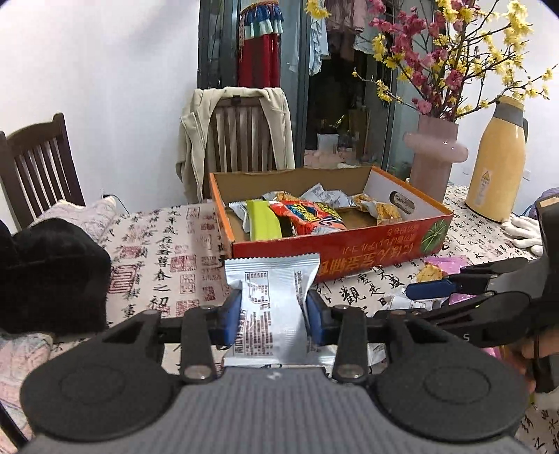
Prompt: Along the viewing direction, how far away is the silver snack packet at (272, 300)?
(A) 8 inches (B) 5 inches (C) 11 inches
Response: (B) 5 inches

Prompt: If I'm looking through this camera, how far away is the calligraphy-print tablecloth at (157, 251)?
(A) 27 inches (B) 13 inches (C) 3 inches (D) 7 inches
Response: (B) 13 inches

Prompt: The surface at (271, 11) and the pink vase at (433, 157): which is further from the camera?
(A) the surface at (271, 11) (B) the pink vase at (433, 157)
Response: (A) the surface at (271, 11)

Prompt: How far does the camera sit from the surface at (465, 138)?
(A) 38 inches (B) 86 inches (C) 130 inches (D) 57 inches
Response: (B) 86 inches

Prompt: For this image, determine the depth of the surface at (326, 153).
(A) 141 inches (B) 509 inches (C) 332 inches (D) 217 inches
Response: (A) 141 inches

